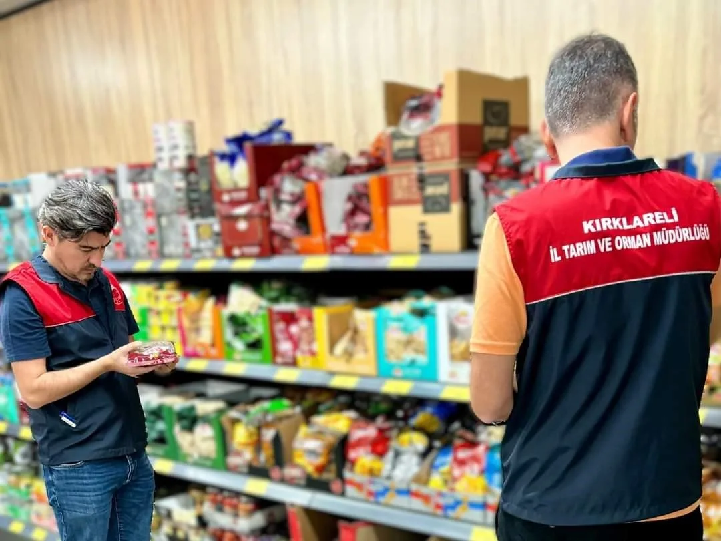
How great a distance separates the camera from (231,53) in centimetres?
363

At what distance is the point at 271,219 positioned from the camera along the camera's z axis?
2.65 m

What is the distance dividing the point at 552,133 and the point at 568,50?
145mm

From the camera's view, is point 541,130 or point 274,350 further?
point 274,350

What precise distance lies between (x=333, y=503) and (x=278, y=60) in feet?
7.38

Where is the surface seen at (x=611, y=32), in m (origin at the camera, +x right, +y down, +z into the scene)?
(0.96, -0.91, 2.52)

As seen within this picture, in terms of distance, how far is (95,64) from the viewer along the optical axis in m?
4.29

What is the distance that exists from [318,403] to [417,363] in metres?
0.76

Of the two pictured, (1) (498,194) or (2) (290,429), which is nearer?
(1) (498,194)

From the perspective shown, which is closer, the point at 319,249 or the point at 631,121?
the point at 631,121

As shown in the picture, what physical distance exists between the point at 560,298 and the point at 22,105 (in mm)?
4895

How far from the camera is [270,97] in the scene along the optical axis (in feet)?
11.7

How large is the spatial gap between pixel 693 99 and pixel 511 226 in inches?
68.3

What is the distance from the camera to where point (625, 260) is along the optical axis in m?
1.09

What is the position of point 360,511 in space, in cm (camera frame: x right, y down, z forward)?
(0, 91, 246)

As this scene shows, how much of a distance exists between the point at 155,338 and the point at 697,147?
242 cm

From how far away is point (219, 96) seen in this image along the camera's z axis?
3760mm

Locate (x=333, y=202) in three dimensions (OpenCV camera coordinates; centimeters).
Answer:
(-10, -26, 247)

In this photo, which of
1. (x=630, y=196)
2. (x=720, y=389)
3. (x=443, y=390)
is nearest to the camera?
(x=630, y=196)

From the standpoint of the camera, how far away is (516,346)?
1141mm

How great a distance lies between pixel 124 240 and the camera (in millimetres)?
3135

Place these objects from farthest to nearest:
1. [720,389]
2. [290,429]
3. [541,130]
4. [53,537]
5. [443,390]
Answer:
[53,537]
[290,429]
[443,390]
[720,389]
[541,130]

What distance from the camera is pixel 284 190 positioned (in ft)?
8.50
